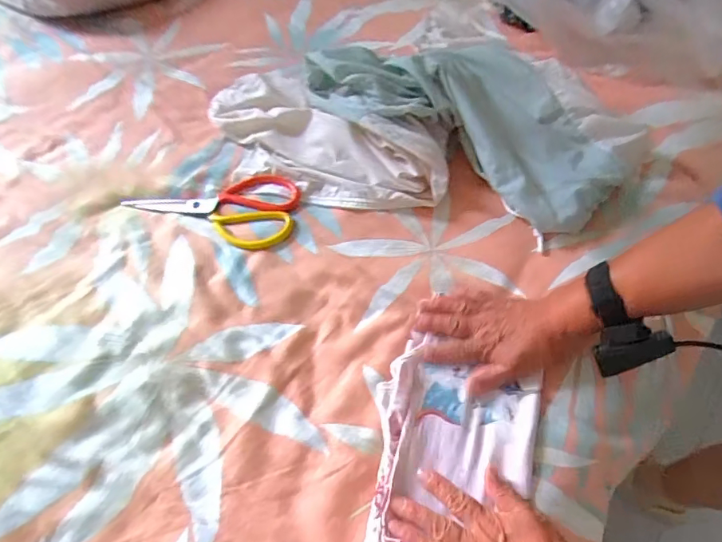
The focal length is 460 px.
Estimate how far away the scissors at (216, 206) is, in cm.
58.8
